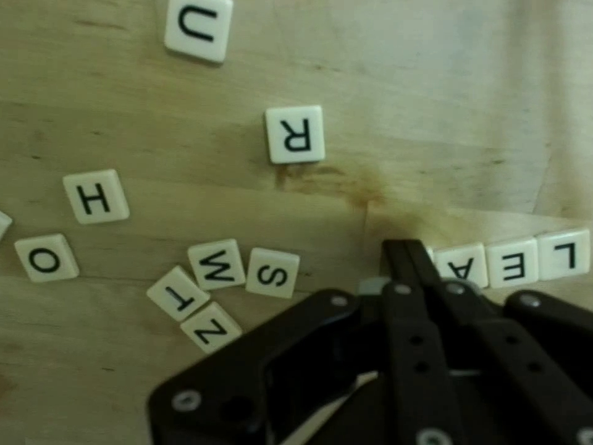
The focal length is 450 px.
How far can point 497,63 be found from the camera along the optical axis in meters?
0.143

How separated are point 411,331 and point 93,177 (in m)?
0.123

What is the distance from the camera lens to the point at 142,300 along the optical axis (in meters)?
0.189

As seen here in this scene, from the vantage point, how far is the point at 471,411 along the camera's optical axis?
8.4 centimetres

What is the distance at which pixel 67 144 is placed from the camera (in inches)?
6.43

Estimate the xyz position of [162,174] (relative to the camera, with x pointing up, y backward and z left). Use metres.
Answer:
(0.017, -0.166, 0.048)

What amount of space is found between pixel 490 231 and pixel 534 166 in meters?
0.028

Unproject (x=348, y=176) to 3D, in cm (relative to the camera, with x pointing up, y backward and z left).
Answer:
(1.7, -16.2, -1.9)

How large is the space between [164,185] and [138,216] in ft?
0.054

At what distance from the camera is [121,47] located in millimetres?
148

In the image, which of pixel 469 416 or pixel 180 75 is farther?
pixel 180 75

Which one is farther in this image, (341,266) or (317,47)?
(341,266)

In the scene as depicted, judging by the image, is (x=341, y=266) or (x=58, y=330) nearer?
(x=341, y=266)

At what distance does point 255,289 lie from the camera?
179 mm

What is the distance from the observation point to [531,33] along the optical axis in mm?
138

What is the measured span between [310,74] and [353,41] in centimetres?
1.7

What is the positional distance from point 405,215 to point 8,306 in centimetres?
16.7

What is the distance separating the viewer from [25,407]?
219 mm

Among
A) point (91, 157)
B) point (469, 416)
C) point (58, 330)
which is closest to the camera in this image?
point (469, 416)

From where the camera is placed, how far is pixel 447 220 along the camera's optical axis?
166 millimetres

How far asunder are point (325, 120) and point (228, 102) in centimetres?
3.3

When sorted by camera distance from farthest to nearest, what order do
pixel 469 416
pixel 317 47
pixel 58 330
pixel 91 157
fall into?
1. pixel 58 330
2. pixel 91 157
3. pixel 317 47
4. pixel 469 416

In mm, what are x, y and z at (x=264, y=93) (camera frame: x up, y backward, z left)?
(43, -151, 10)
